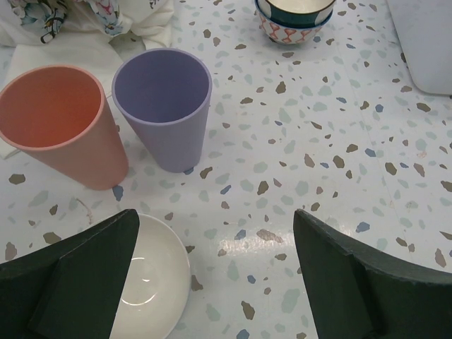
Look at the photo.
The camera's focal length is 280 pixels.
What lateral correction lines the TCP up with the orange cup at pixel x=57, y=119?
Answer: left 16.8 centimetres
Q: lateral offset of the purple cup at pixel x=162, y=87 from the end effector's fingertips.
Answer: left 6.2 centimetres
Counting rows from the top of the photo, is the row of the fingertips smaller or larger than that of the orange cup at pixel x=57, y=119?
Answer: larger
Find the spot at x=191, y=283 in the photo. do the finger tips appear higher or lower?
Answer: higher
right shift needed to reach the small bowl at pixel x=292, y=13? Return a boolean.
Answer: true
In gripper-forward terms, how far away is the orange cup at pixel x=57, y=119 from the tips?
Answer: approx. 14.7 centimetres
